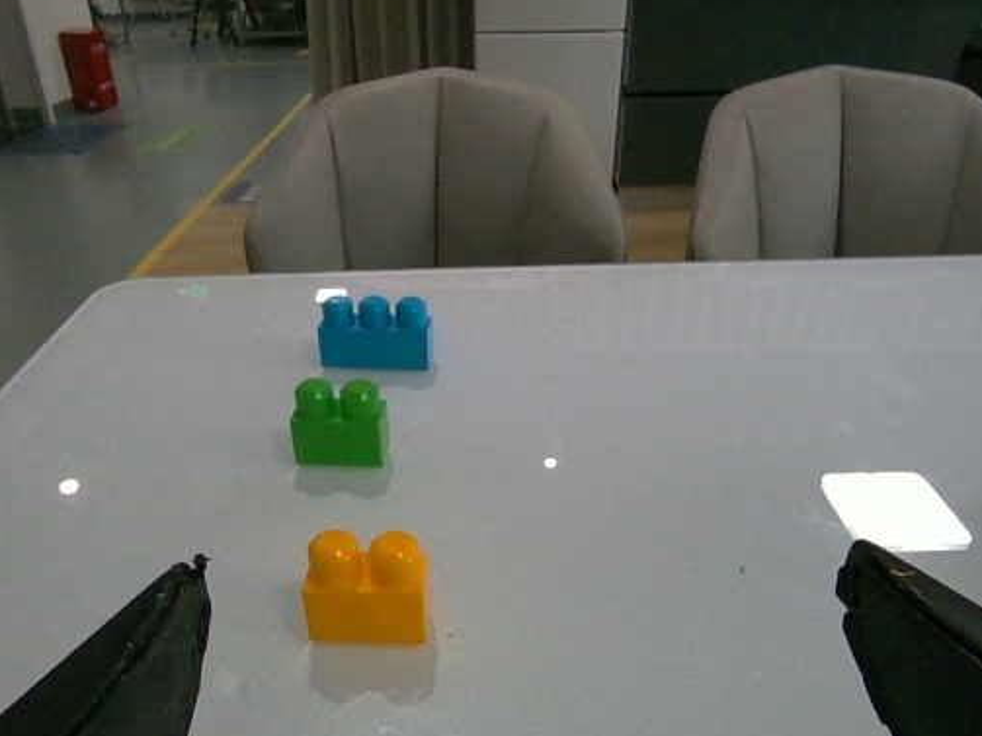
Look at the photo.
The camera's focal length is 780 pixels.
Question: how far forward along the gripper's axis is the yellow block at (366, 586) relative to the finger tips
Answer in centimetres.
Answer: 22.0 centimetres.

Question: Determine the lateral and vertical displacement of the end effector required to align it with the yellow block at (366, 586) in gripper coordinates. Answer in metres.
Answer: 0.044 metres left, then 0.221 metres down.

